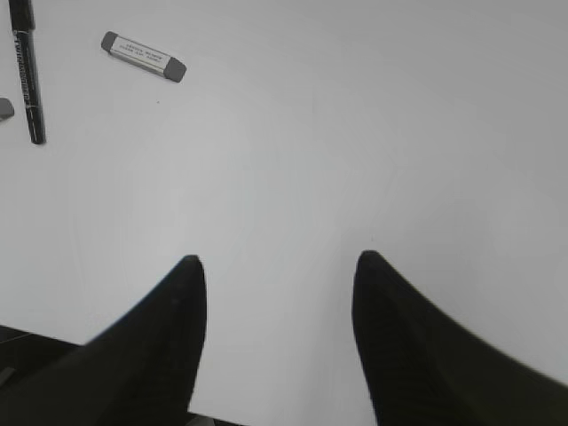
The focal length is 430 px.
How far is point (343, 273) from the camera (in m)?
0.320
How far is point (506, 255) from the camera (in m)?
0.324
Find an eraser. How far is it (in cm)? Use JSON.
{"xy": [154, 61], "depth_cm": 33.6}
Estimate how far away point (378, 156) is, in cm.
33.5
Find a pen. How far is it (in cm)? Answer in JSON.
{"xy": [32, 113], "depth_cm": 33.0}
